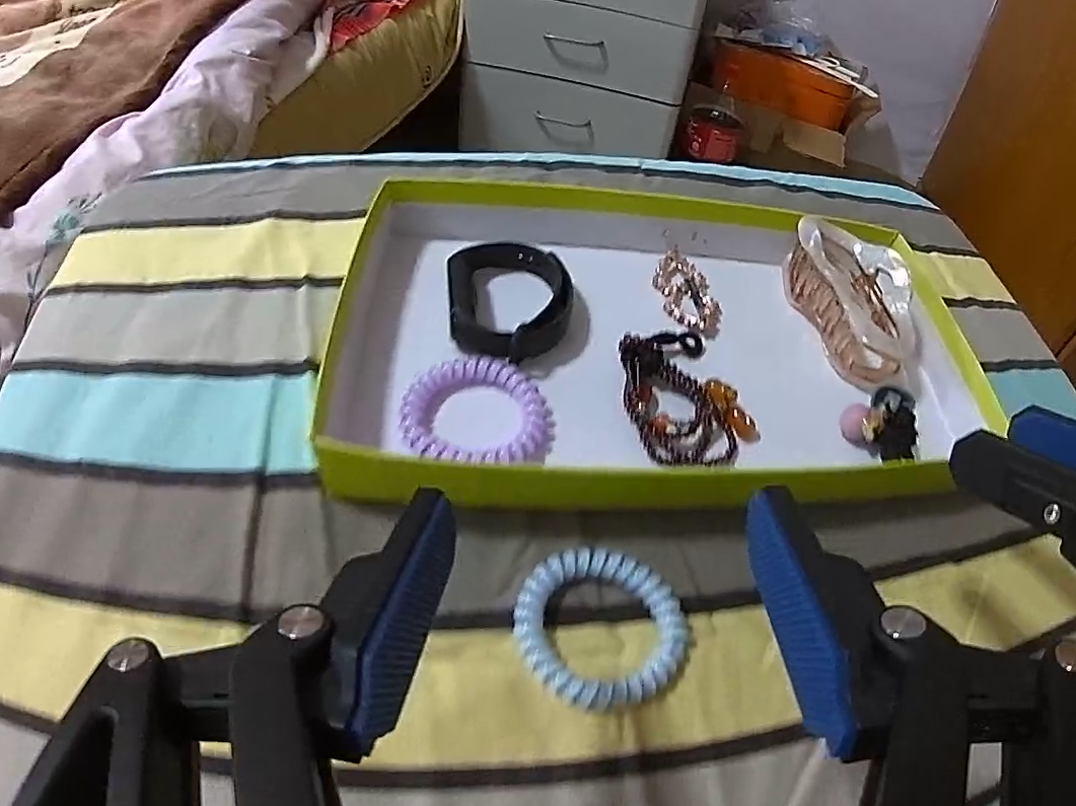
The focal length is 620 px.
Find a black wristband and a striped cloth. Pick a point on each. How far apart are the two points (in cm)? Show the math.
Black wristband: at (543, 333), depth ≈ 24.6 cm
Striped cloth: at (142, 489), depth ≈ 18.0 cm
Offset in the image plane ≈ 15.7 cm
Depth offset = 24.6 − 18.0 = 6.6 cm
Distance = √(offset in the image plane² + depth offset²) = √(15.7² + 6.6²) = 17.0 cm
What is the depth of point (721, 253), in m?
0.320
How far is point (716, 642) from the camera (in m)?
0.185
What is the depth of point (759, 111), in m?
1.122
